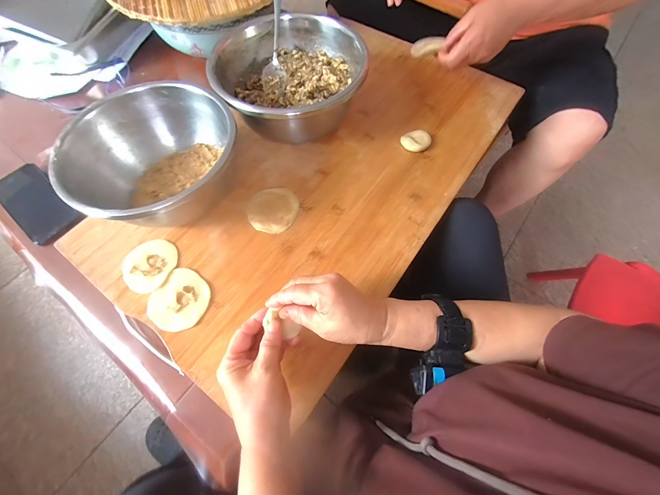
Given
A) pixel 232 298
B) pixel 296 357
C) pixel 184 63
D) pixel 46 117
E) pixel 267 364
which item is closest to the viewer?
pixel 267 364

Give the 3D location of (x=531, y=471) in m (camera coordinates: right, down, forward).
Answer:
(0.128, 0.142, 0.179)

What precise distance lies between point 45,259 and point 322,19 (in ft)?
1.936

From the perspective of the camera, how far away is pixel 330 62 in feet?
1.699

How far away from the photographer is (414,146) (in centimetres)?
48.3

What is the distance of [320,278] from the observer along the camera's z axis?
1.003ft

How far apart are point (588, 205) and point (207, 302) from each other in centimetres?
121.6

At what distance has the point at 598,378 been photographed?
212 mm

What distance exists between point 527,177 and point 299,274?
534mm

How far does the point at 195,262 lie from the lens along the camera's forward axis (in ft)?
1.338

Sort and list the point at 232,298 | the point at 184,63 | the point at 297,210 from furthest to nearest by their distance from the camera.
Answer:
the point at 184,63, the point at 297,210, the point at 232,298

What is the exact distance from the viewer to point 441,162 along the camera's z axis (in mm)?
477

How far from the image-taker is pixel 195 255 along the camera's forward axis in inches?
16.24

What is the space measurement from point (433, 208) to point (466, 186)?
27.48 inches

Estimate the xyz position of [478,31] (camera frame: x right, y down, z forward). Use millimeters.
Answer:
(224, -327, 428)

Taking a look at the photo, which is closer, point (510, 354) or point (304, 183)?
point (510, 354)

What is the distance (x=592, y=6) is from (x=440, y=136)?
0.701 metres

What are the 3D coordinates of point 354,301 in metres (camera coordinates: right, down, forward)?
(0.025, 0.055, 0.288)

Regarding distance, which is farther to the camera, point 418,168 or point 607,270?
point 607,270

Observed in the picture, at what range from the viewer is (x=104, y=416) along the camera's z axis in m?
0.721

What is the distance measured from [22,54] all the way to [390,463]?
1007mm

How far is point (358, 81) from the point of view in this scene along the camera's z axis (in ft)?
1.446

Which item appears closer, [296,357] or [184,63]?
[296,357]
